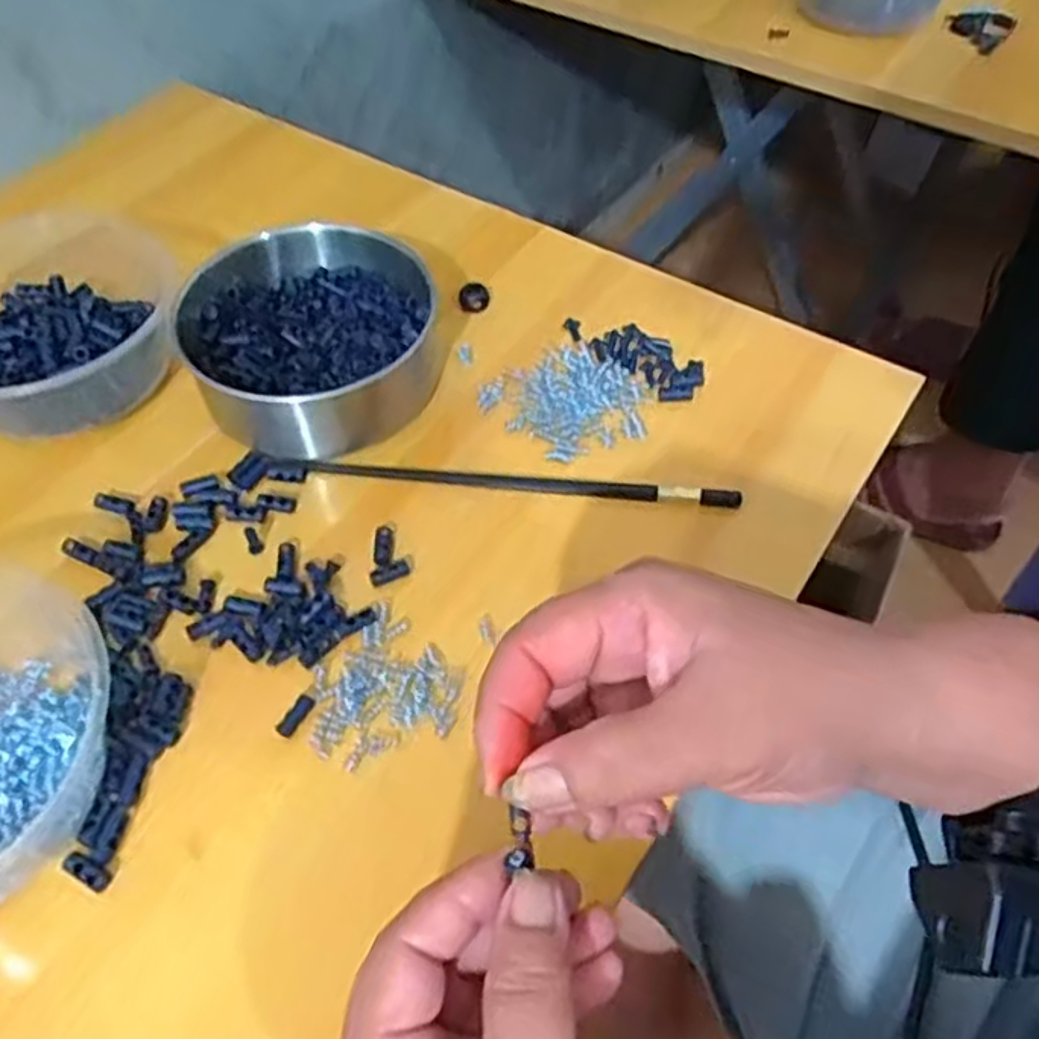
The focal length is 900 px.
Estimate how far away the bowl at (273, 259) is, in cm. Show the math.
Endpoints: (175, 342), (443, 342)
Physical span ≈ 13.9 cm
Span in the image = 443 − 175 = 268 px
Depth = focal length × physical span / span in the image = 900 × 13.9 / 268 = 46.7 cm
